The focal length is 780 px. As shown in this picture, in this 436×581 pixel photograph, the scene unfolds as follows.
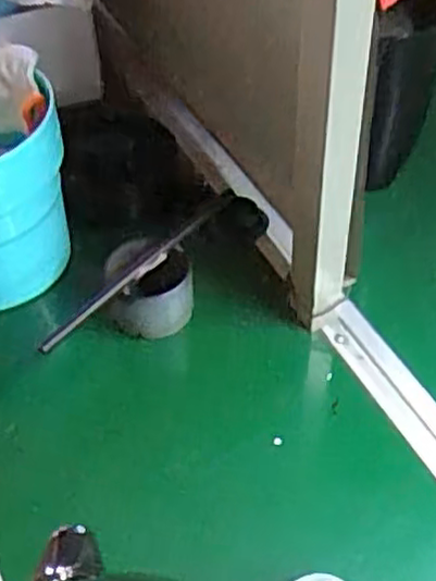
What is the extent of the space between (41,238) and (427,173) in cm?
46.6

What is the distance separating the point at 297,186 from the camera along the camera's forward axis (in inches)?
48.17

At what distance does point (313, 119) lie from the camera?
1071 mm

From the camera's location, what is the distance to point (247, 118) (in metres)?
1.15

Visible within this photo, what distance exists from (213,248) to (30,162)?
0.18m

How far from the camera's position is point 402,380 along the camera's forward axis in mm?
656

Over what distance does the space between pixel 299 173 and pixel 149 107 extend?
1.092 ft

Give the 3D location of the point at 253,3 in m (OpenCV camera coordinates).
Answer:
(0.039, -0.299, 0.874)

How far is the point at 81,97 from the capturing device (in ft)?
3.13

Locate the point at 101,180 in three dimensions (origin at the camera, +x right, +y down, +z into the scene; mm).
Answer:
(-124, -116, 876)

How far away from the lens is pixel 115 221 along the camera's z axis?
2.929 ft

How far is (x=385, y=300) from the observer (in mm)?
988

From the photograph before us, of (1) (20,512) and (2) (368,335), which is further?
(1) (20,512)

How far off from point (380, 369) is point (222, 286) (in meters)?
0.16

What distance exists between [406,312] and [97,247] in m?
0.39

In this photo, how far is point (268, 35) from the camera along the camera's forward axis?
3.059 feet

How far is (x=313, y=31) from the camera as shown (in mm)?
873

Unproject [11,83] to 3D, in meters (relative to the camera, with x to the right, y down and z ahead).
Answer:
(-0.181, -0.179, 0.731)
